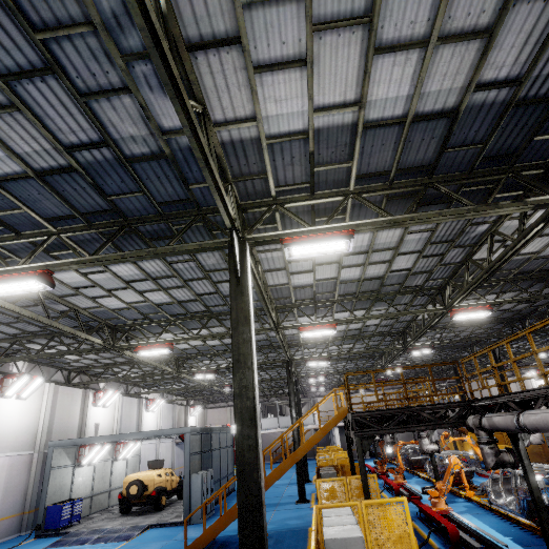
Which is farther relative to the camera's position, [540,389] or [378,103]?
[540,389]

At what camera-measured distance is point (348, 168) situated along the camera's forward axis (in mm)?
7783

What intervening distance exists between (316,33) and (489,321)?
2193 centimetres

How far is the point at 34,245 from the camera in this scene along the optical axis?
30.9 ft

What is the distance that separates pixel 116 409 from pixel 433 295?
1025 inches

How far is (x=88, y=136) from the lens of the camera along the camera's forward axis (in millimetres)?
6507

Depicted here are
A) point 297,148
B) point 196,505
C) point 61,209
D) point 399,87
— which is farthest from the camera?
point 196,505

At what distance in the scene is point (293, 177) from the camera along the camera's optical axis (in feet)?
25.9

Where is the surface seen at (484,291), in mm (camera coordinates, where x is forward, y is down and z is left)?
(16127, 886, -10286)

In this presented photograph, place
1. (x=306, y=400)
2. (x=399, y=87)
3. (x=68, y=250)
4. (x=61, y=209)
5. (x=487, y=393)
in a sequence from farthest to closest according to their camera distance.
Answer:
(x=487, y=393) → (x=306, y=400) → (x=68, y=250) → (x=61, y=209) → (x=399, y=87)

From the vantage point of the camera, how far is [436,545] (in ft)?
33.0

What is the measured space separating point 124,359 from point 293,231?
1866 centimetres

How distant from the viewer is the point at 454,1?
4.94 meters

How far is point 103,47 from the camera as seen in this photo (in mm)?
5177

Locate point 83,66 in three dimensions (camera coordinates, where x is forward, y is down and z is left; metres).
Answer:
(5.40, -3.12, 2.88)

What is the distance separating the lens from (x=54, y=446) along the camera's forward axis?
18.3m

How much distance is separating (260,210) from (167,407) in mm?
35321

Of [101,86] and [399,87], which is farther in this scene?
[399,87]

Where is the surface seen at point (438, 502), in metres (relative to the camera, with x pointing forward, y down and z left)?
(12.45, 8.93, -6.42)

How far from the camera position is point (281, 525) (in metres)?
14.2

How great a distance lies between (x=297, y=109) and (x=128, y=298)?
396 inches

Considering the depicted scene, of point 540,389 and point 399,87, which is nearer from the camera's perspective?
point 399,87

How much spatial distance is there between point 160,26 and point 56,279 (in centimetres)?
979
